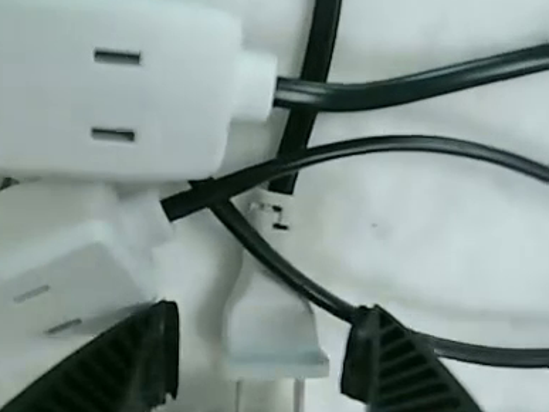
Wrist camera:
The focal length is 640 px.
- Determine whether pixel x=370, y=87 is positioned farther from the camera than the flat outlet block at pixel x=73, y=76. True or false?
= True
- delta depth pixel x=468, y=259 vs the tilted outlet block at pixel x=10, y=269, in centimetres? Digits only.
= 3.6
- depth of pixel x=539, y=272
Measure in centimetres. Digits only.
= 14.1
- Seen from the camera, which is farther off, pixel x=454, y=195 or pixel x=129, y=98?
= pixel x=454, y=195
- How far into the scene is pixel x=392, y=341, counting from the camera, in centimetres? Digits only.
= 12.0
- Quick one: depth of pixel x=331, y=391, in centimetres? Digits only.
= 14.5
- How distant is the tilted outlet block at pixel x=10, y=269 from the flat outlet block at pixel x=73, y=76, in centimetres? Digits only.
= 3.4
